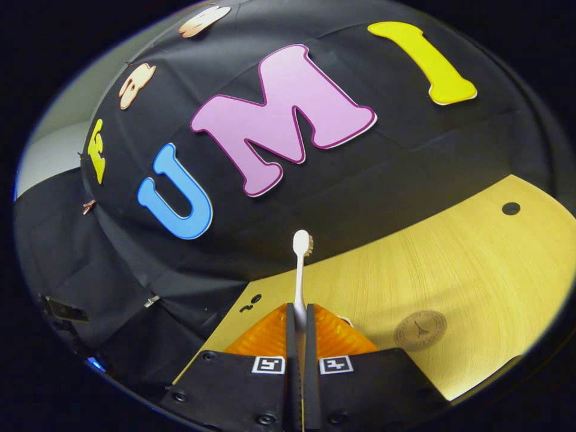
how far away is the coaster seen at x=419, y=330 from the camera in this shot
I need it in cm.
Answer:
20.5 cm.
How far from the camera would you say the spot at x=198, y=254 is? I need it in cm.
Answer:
67.8 cm.
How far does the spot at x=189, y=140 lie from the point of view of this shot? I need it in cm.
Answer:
41.9 cm.
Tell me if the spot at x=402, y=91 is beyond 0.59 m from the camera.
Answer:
No.
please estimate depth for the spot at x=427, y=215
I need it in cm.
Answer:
43.0 cm.
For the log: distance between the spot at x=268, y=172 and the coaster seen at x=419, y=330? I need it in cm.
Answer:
47.9 cm.
